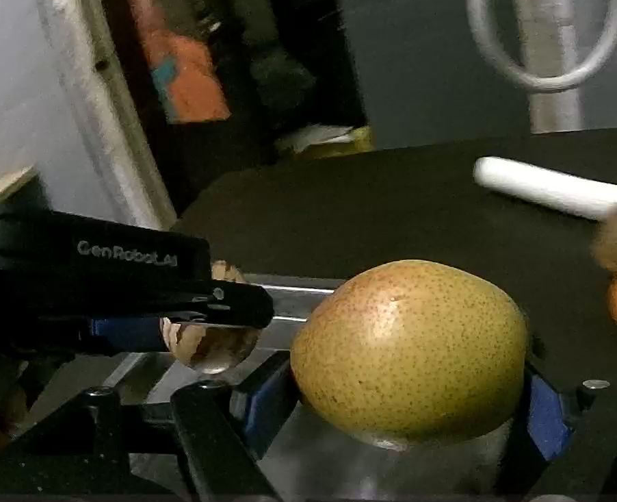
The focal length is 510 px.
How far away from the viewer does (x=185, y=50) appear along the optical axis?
4.911 ft

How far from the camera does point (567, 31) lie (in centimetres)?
53.9

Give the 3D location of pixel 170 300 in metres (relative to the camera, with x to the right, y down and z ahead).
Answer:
(-0.041, 0.014, 0.146)

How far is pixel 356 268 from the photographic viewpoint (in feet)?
0.996

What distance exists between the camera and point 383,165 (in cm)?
41.5

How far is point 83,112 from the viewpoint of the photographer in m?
0.830

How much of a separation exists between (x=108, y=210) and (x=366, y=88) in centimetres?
58.3

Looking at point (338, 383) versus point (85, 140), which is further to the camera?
point (85, 140)

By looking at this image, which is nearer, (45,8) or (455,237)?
(455,237)

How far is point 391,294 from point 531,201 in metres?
0.224

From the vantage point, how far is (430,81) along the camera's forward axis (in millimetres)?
989

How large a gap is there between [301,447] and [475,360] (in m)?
0.122

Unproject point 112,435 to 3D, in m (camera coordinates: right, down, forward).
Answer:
(-0.034, 0.030, 0.078)

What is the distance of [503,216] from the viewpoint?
11.81 inches

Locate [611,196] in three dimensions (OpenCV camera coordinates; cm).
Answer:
(16.6, -3.0, 24.6)

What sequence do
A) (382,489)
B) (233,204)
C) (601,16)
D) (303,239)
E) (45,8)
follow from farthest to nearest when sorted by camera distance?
(45,8) → (601,16) → (233,204) → (303,239) → (382,489)

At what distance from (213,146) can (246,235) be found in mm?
1329

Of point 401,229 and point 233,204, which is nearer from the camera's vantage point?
point 401,229

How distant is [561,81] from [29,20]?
0.859 m

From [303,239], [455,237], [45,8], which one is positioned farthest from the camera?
[45,8]

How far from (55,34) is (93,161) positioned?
242 millimetres

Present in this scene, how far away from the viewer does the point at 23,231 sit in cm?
11.6

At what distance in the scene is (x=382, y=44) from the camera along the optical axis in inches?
38.27
